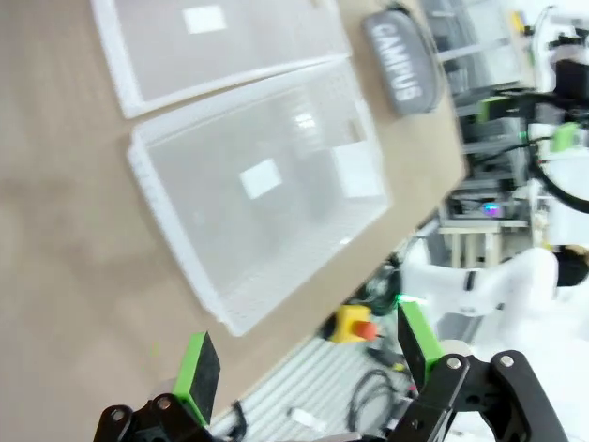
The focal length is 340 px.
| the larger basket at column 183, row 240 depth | 27.7 centimeters. |
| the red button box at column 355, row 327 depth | 64.6 centimeters. |
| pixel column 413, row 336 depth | 11.4 centimeters. |
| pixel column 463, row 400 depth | 8.8 centimeters. |
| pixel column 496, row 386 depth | 8.5 centimeters. |
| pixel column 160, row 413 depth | 8.8 centimeters. |
